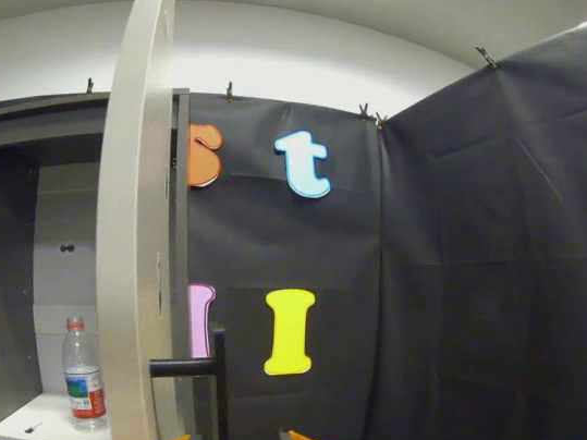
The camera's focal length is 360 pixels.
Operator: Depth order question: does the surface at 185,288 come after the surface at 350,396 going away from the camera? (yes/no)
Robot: No
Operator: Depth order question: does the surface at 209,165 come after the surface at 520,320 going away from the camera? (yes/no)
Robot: Yes
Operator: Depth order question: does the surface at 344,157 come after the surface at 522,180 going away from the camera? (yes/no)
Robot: Yes
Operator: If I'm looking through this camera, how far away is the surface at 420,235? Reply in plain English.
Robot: It's about 105.2 centimetres away.
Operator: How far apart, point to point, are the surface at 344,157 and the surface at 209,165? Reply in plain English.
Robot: Straight line: 50.2 centimetres.
